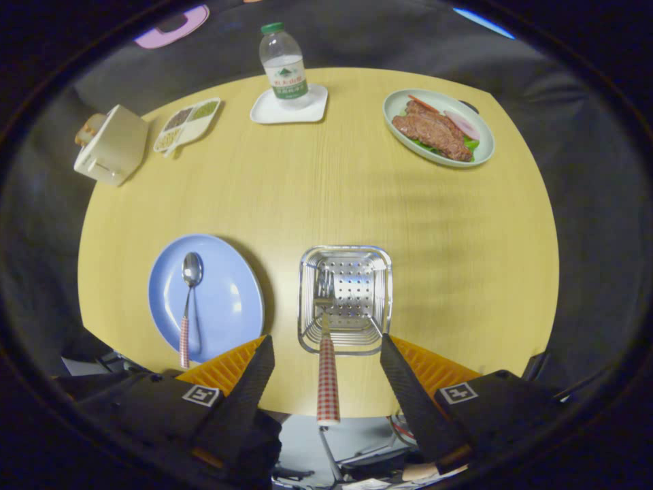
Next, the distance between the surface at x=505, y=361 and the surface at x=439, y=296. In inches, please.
Around 7.9 inches.
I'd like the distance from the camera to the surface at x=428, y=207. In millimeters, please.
Around 283 millimeters.
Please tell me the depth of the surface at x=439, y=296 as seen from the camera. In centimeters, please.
Around 25.9 centimeters.
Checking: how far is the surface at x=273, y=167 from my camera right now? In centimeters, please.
Around 32.0 centimeters.
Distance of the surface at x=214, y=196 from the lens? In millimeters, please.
Around 322 millimeters.
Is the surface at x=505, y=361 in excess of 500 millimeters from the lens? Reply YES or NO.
NO.
